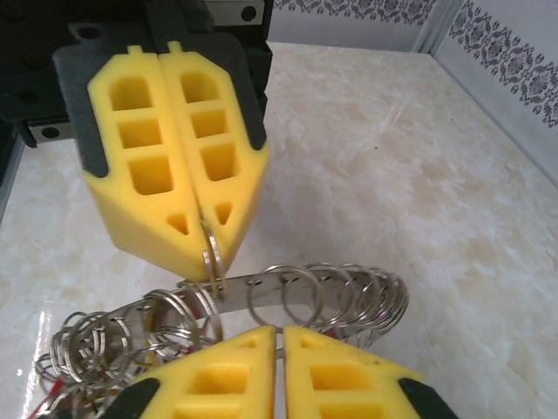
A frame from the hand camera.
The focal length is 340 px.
Prompt: From where the camera sits, does the point at [431, 375] lie nearer than the point at [236, 216]?
A) No B) Yes
Response: A

Prompt: distance from camera to the point at [254, 281]?
A) 69 millimetres B) 128 millimetres
Response: B

Prompt: I need to know: is the point at [412, 350] over 620 millimetres from the camera?
A) Yes B) No
Response: B

